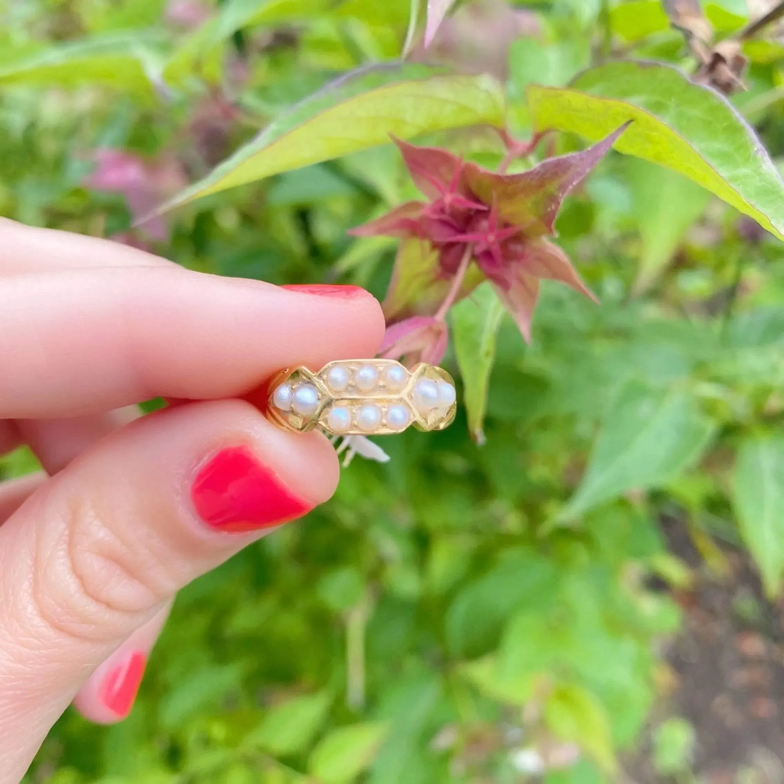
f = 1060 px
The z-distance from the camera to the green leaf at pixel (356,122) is 132 mm.
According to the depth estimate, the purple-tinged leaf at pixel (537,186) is 123 mm from the camera.
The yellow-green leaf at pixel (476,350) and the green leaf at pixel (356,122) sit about 33 mm from each other.
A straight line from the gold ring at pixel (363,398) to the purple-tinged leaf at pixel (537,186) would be 34 mm long.
